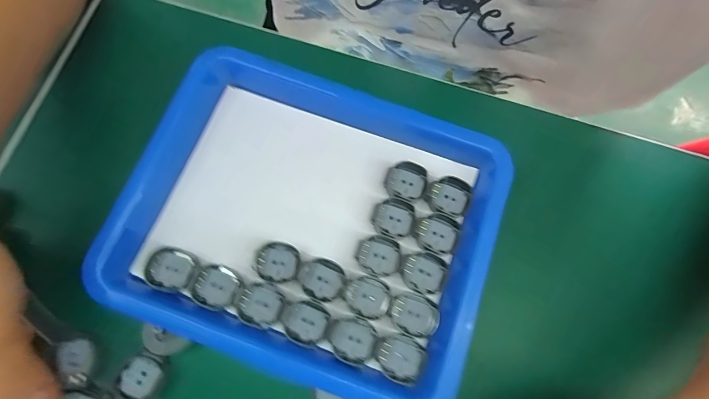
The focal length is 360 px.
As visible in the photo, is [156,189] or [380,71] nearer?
[156,189]

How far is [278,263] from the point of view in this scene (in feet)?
0.74

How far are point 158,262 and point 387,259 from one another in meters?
0.14

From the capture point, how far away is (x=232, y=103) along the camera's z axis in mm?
254

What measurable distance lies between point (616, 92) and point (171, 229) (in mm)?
310

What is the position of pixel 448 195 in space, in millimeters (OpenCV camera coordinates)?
(62, -2, 240)

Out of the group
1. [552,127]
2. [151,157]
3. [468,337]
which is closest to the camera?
[468,337]

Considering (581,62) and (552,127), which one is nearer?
(581,62)

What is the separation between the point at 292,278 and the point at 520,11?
217 mm

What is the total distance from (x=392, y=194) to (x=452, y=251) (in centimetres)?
5.3

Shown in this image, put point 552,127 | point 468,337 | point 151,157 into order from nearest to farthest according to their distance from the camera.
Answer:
point 468,337, point 151,157, point 552,127

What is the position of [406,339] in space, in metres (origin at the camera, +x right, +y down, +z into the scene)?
(0.031, 0.083, 0.216)

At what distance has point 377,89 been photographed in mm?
290

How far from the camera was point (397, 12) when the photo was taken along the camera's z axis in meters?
0.26

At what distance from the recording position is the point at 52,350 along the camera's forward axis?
0.20 meters

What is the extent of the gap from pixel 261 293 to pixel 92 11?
0.25m

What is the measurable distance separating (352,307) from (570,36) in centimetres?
21.6

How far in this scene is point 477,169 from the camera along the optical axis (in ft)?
0.81

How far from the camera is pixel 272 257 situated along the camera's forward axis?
22.5cm

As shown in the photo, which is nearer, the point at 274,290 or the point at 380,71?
the point at 274,290

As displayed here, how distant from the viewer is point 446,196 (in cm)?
23.9

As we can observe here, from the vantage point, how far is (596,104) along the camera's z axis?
26.8cm

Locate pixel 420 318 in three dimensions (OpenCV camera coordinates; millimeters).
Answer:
(40, 71, 219)
